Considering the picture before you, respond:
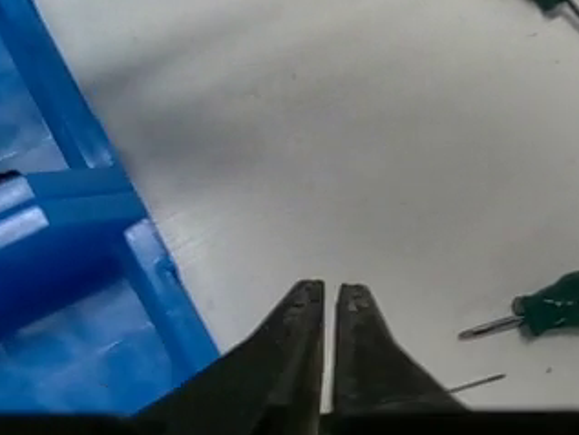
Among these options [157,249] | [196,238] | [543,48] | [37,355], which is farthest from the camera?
[543,48]

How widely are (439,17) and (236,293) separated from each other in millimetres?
211

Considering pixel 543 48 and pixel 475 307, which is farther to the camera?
pixel 543 48

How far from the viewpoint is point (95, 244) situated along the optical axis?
1.078 ft

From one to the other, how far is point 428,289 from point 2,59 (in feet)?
0.858

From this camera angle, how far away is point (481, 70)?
43.9cm

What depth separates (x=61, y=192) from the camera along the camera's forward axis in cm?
28.8

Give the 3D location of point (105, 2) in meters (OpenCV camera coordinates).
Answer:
(-0.101, -0.118, 0.406)

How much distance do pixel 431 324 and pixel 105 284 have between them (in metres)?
0.180

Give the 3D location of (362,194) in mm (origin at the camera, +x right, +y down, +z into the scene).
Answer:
(42, -13, 412)

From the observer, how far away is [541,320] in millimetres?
394

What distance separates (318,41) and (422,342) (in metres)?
0.186

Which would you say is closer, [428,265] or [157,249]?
[157,249]

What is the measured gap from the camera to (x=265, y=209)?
401mm

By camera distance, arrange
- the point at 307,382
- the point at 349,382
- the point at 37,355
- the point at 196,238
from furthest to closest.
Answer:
the point at 196,238, the point at 37,355, the point at 307,382, the point at 349,382

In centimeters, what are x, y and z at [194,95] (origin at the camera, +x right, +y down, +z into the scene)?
(-5.2, -6.7, 40.5)

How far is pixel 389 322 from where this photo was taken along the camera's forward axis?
1.317 feet

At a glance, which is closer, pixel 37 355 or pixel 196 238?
pixel 37 355

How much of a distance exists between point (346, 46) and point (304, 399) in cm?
33.5

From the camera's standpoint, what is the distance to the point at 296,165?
408 mm

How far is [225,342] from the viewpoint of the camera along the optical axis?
1.263 ft

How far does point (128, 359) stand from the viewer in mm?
372

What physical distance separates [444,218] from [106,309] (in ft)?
0.639
